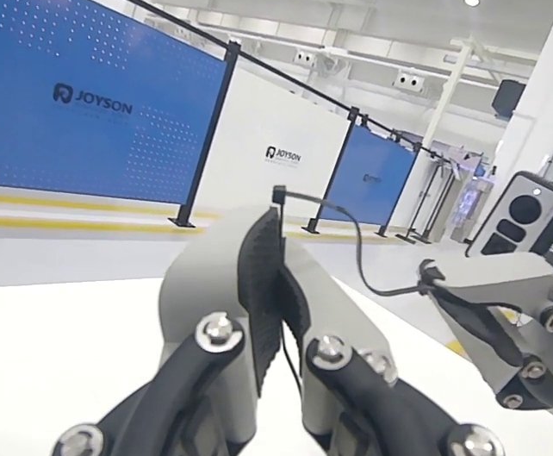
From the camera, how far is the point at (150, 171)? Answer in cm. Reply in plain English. Relative to the camera, the point at (150, 171) sits at a depth of 238.6 centimetres.
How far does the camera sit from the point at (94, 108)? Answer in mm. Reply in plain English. In this image, the depth of the point at (94, 108) is roughly 2019 millimetres.
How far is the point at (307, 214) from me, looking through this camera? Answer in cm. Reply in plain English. The estimated depth of the point at (307, 214) from the camera is 366.3 centimetres.
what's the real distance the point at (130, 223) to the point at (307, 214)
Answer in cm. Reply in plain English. Taking depth into account, the point at (130, 223) and the point at (307, 214) are 166.6 centimetres apart.
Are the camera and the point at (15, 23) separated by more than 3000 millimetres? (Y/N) N
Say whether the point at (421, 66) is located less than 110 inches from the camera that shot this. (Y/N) N
